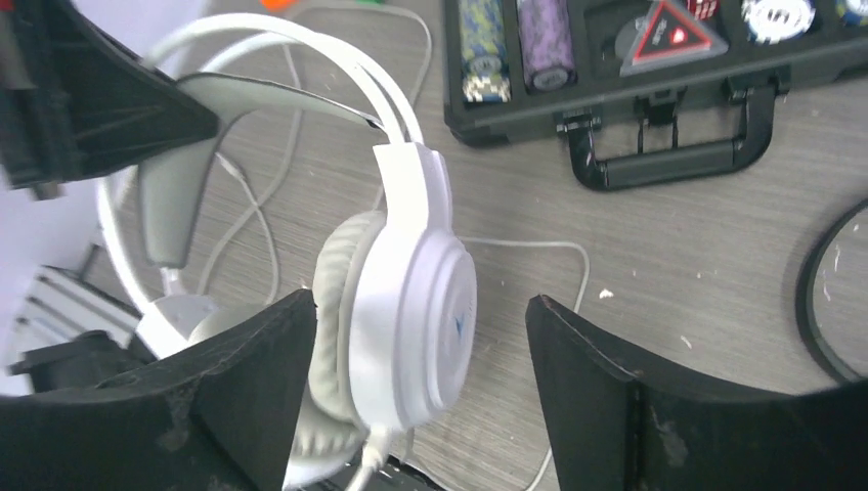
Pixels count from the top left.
Input: Is the padded ear cup seen at (348, 244) on the gripper's right or left side?
Output: Left
Input: How far does the TCP still need to travel forward to reach the level of the padded ear cup seen at (348, 244)?
Output: 3.8 centimetres
